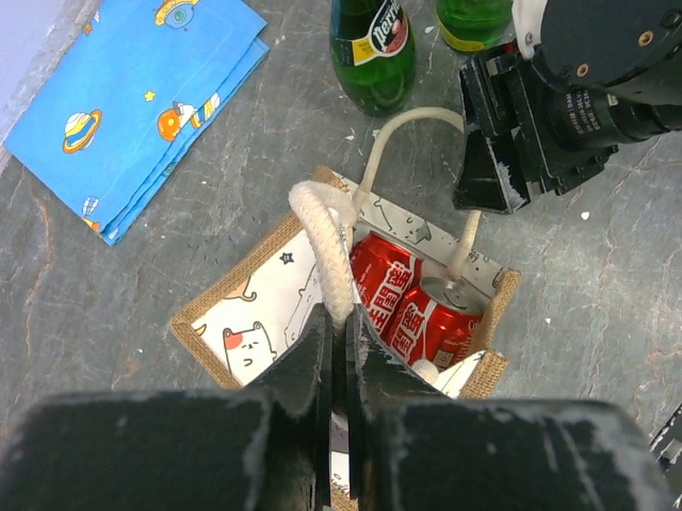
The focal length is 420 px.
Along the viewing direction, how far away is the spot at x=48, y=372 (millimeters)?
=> 458 millimeters
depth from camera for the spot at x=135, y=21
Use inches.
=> 17.3 inches
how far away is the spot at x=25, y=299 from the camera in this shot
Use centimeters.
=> 46.6 centimeters
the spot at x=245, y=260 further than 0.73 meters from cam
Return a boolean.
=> False
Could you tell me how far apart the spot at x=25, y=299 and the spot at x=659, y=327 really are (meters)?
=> 0.641 meters
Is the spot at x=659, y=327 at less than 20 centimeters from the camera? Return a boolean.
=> False
